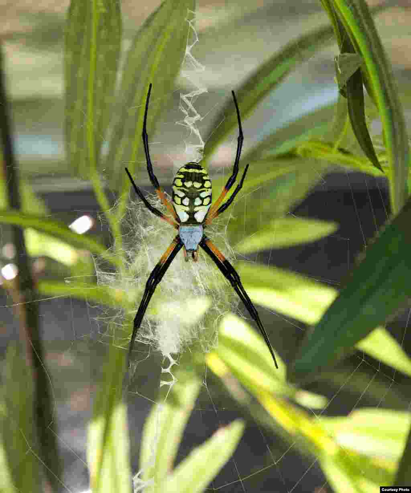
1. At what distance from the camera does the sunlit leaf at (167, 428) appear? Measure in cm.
20.3 cm.
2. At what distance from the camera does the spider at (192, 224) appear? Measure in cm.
17.7 cm.
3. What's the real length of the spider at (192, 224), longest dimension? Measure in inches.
3.0 in.
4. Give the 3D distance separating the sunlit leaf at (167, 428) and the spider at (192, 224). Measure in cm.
6.4 cm.
